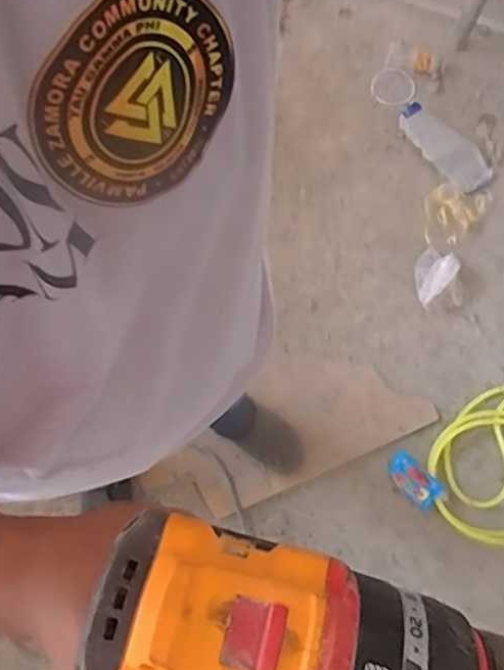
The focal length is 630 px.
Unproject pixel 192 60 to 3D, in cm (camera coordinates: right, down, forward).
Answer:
(-2.1, -9.8, 22.6)

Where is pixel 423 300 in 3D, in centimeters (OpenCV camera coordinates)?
(42.0, -8.4, 153.8)

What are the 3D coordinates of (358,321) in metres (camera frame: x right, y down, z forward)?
(0.254, -0.033, 1.503)

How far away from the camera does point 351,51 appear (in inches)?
68.54

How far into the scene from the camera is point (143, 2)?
20.0 cm

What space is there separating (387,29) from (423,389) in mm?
990

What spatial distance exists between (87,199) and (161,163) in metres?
0.031

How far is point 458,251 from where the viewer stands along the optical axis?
5.095ft

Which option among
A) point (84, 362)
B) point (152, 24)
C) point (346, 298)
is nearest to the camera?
point (152, 24)

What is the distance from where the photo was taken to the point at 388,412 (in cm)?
140.5

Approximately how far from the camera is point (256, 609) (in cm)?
17.0

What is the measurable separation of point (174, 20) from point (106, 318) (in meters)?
0.137

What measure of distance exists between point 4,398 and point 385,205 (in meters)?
1.436

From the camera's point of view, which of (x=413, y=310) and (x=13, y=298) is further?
(x=413, y=310)

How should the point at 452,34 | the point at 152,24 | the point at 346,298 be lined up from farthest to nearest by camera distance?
1. the point at 452,34
2. the point at 346,298
3. the point at 152,24

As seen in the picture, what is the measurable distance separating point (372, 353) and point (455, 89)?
30.00 inches

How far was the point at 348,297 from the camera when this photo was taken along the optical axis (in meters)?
1.524

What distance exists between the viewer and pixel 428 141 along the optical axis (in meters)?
1.615

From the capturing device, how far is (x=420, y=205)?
158.4 centimetres

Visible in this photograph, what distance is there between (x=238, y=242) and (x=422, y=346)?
1.267m

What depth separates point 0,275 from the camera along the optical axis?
0.808ft

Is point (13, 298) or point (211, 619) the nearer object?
point (211, 619)
